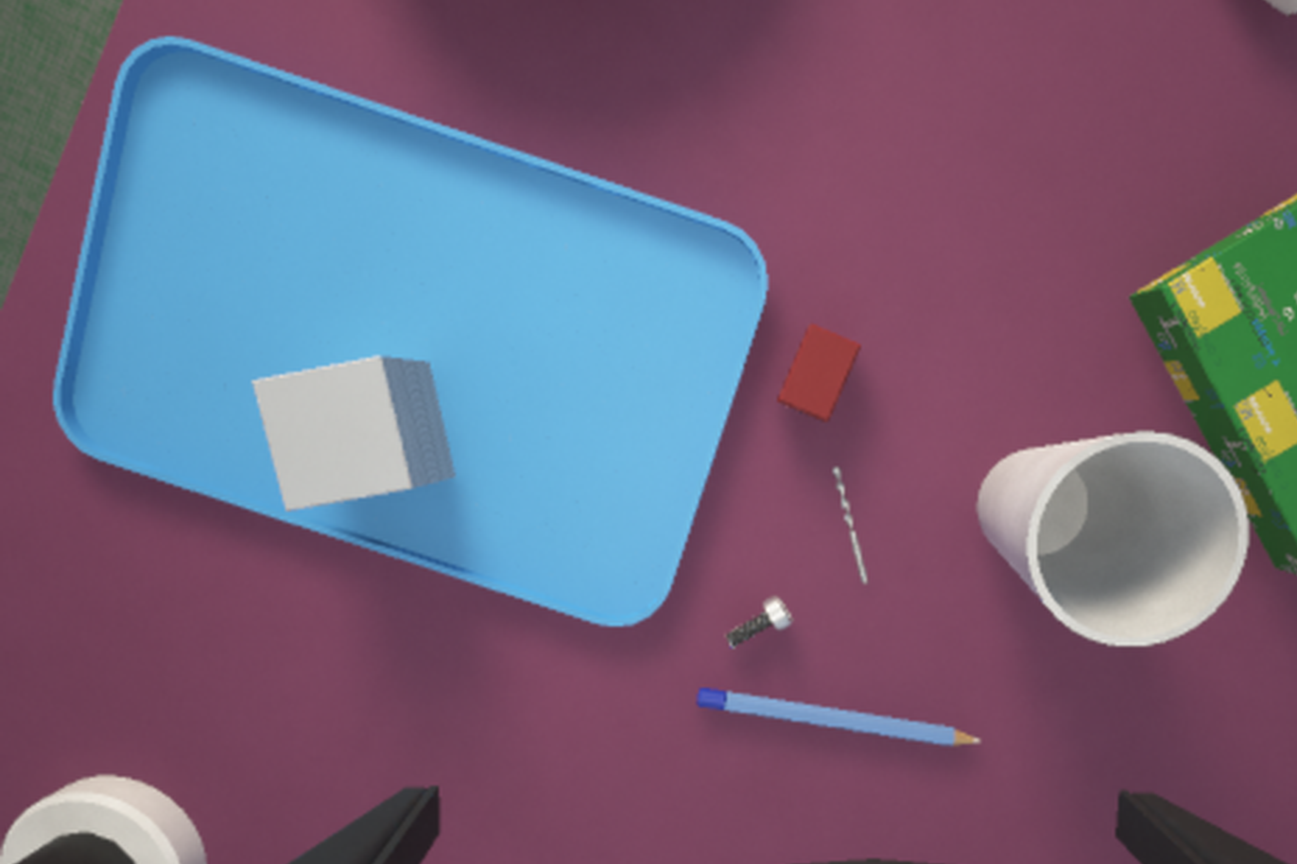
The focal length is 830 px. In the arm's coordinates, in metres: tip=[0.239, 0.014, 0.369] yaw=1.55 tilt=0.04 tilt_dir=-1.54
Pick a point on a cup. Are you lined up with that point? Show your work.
Cup: pixel (1119, 532)
Spot straight below the gripper: (751, 523)
Offset right in the image: about 0.152 m
Offset up in the image: about 0.004 m
Image right, in the arm's axes = (cos(yaw), sin(yaw)) = (cos(1.55), sin(1.55)) = (0.021, 1.000)
Image up, in the arm's axes = (-sin(yaw), cos(yaw)) = (-1.000, 0.021)
Move = offset right * image right + offset up * image up = 0.152 * (0.021, 1.000) + 0.004 * (-1.000, 0.021) = (-0.001, 0.152) m
Target = tip + move = (0.239, 0.014) + (-0.001, 0.152) = (0.238, 0.166) m
Distance to move = sqrt((-0.001)^2 + 0.152^2) = 0.152 m
Lined up (within 0.02 m)? 0.152 >= 0.02, so no
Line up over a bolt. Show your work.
Bolt: pixel (761, 622)
Spot straight below the gripper: (751, 523)
Offset right in the image: about 0.006 m
Offset up in the image: about -0.043 m
Image right, in the arm's axes = (cos(yaw), sin(yaw)) = (cos(1.55), sin(1.55)) = (0.021, 1.000)
Image up, in the arm's axes = (-sin(yaw), cos(yaw)) = (-1.000, 0.021)
Move = offset right * image right + offset up * image up = 0.006 * (0.021, 1.000) + (-0.043) * (-1.000, 0.021) = (0.043, 0.005) m
Target = tip + move = (0.239, 0.014) + (0.043, 0.005) = (0.282, 0.019) m
Distance to move = sqrt(0.043^2 + 0.005^2) = 0.043 m
Lined up already (within 0.02 m)? 0.043 >= 0.02, so no
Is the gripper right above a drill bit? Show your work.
Drill bit: pixel (851, 529)
Spot straight below the gripper: (751, 523)
Offset right in the image: about 0.045 m
Offset up in the image: about -0.001 m
Image right, in the arm's axes = (cos(yaw), sin(yaw)) = (cos(1.55), sin(1.55)) = (0.021, 1.000)
Image up, in the arm's axes = (-sin(yaw), cos(yaw)) = (-1.000, 0.021)
Move = offset right * image right + offset up * image up = 0.045 * (0.021, 1.000) + (-0.001) * (-1.000, 0.021) = (0.002, 0.045) m
Target = tip + move = (0.239, 0.014) + (0.002, 0.045) = (0.241, 0.059) m
Distance to move = sqrt(0.002^2 + 0.045^2) = 0.045 m
Lined up (within 0.02 m)? 0.045 >= 0.02, so no
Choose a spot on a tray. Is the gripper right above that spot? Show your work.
Tray: pixel (420, 261)
Spot straight below the gripper: (751, 523)
Offset right in the image: about -0.147 m
Offset up in the image: about 0.115 m
Image right, in the arm's axes = (cos(yaw), sin(yaw)) = (cos(1.55), sin(1.55)) = (0.021, 1.000)
Image up, in the arm's axes = (-sin(yaw), cos(yaw)) = (-1.000, 0.021)
Move = offset right * image right + offset up * image up = -0.147 * (0.021, 1.000) + 0.115 * (-1.000, 0.021) = (-0.118, -0.145) m
Target = tip + move = (0.239, 0.014) + (-0.118, -0.145) = (0.121, -0.131) m
Distance to move = sqrt((-0.118)^2 + (-0.145)^2) = 0.187 m
Lined up (within 0.02 m)? 0.187 >= 0.02, so no
